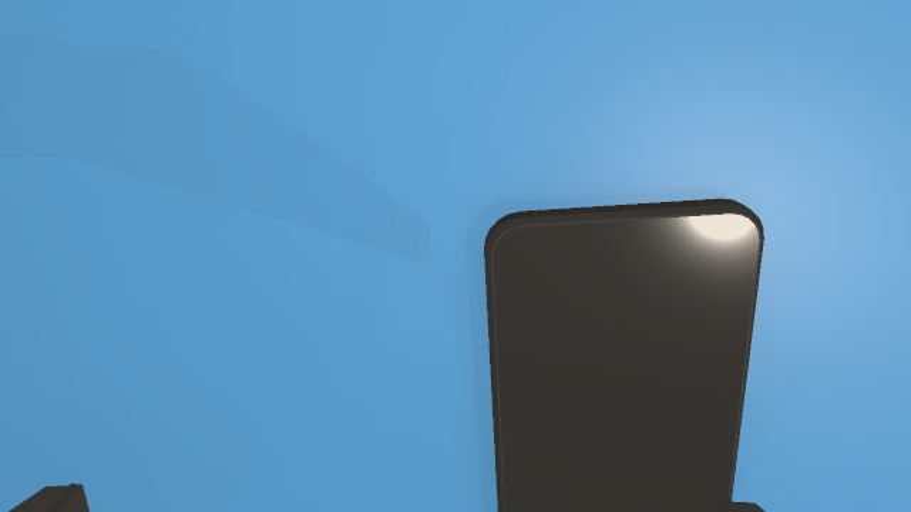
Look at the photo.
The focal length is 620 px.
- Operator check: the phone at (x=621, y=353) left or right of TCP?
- right
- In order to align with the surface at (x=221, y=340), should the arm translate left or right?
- left
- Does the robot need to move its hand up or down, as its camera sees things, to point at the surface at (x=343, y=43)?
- up
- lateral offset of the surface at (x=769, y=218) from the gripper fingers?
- 9.0 cm to the right
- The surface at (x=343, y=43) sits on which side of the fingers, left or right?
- left
